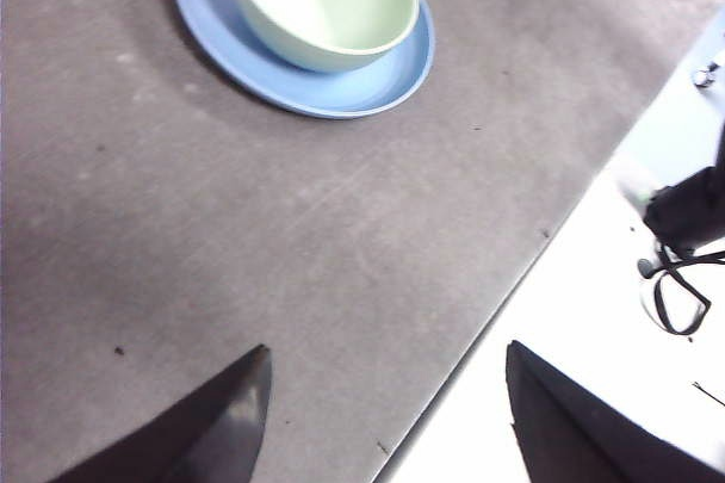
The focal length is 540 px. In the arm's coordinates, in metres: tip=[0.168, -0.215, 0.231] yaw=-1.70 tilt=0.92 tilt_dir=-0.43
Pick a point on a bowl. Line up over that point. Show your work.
Bowl: pixel (329, 6)
Where the gripper would land: (255, 460)
Offset right in the image: about 0.017 m
Offset up in the image: about 0.344 m
Image right, in the arm's axes = (cos(yaw), sin(yaw)) = (cos(-1.70), sin(-1.70)) = (-0.129, -0.992)
Image up, in the arm's axes = (-sin(yaw), cos(yaw)) = (0.992, -0.129)
Move = offset right * image right + offset up * image up = 0.017 * (-0.129, -0.992) + 0.344 * (0.992, -0.129) = (0.339, -0.061) m
Goal = tip + move = (0.168, -0.215) + (0.339, -0.061) = (0.507, -0.276) m
Distance to move = sqrt(0.339^2 + (-0.061)^2) = 0.344 m
Lined up already (within 0.02 m)? 0.344 >= 0.02, so no
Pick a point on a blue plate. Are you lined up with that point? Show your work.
Blue plate: pixel (364, 91)
Where the gripper would land: (255, 460)
Offset right in the image: about 0.051 m
Offset up in the image: about 0.269 m
Image right, in the arm's axes = (cos(yaw), sin(yaw)) = (cos(-1.70), sin(-1.70)) = (-0.129, -0.992)
Image up, in the arm's axes = (-sin(yaw), cos(yaw)) = (0.992, -0.129)
Move = offset right * image right + offset up * image up = 0.051 * (-0.129, -0.992) + 0.269 * (0.992, -0.129) = (0.260, -0.085) m
Goal = tip + move = (0.168, -0.215) + (0.260, -0.085) = (0.428, -0.300) m
Distance to move = sqrt(0.260^2 + (-0.085)^2) = 0.274 m
Lined up (within 0.02 m)? 0.274 >= 0.02, so no
